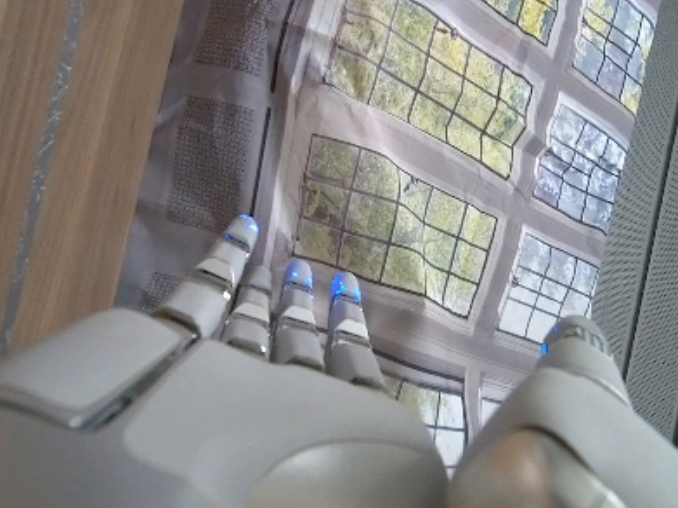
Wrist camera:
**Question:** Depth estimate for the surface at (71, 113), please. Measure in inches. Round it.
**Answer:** About 12 inches.

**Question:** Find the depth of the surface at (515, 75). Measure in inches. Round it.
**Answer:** About 25 inches.

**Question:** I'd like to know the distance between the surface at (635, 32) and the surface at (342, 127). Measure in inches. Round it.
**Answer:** About 25 inches.

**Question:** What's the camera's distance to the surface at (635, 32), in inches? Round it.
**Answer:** About 29 inches.

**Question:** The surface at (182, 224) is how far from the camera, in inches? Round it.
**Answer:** About 22 inches.

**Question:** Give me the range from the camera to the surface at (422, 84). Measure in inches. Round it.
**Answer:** About 23 inches.

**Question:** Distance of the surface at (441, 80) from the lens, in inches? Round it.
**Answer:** About 23 inches.

